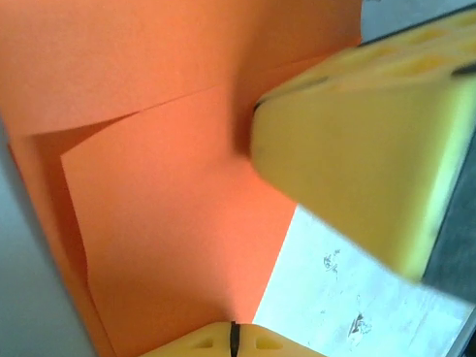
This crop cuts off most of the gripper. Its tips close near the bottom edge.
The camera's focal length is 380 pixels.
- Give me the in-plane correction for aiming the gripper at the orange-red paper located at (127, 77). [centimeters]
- left by 1.8 cm, up by 6.3 cm
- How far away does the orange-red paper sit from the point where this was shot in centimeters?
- 6.5 cm
